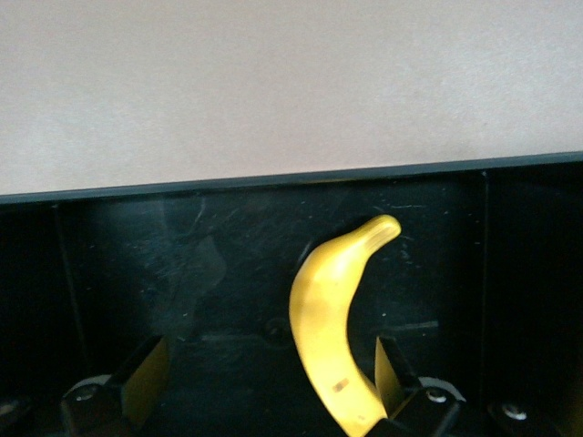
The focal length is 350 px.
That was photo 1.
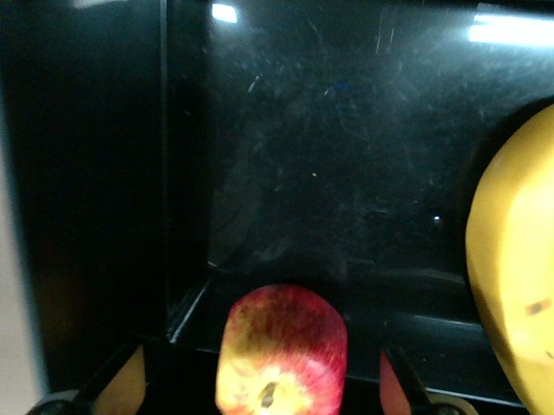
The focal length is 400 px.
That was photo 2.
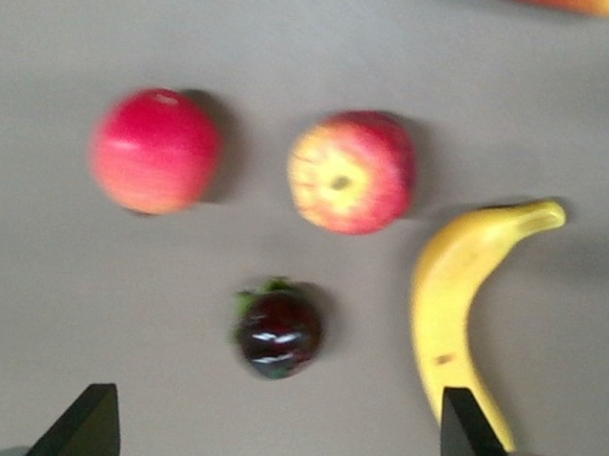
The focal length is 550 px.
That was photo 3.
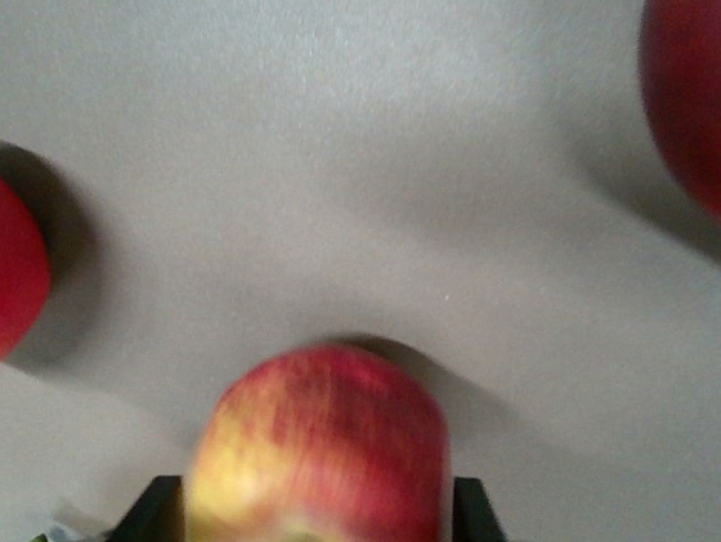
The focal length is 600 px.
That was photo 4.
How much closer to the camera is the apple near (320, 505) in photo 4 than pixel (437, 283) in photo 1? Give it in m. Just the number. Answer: 0.127
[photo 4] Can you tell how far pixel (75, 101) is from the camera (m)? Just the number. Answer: 0.181
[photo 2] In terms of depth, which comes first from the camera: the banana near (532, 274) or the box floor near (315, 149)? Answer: banana
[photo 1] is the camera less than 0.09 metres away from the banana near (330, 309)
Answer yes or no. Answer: No.
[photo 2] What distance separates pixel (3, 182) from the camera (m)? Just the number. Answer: 0.130
